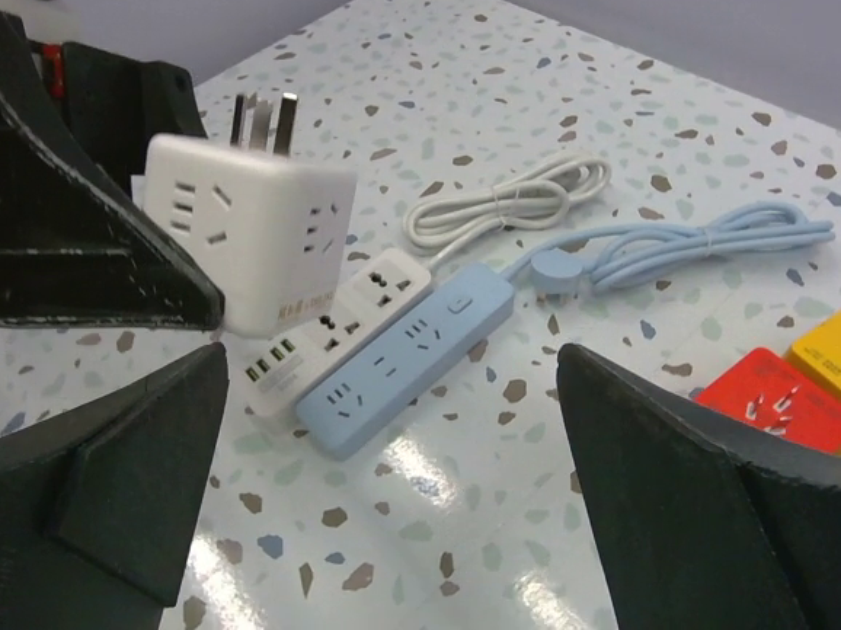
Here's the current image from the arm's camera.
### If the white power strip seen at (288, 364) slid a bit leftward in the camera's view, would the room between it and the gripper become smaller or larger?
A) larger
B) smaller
A)

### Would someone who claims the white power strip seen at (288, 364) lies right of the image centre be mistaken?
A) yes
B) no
A)

